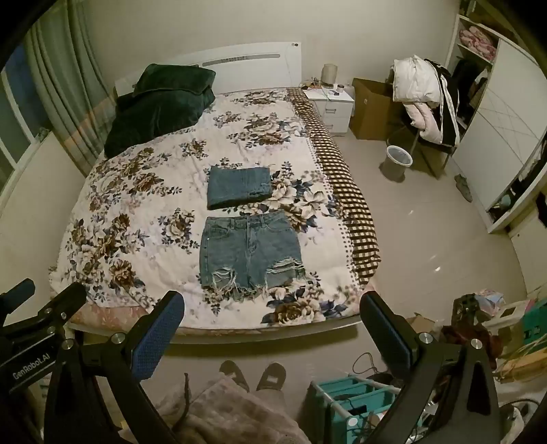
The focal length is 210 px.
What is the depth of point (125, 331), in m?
0.694
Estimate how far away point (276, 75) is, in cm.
161.6
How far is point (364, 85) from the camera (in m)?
1.726
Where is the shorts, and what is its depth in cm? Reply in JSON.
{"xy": [245, 253], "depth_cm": 83.5}
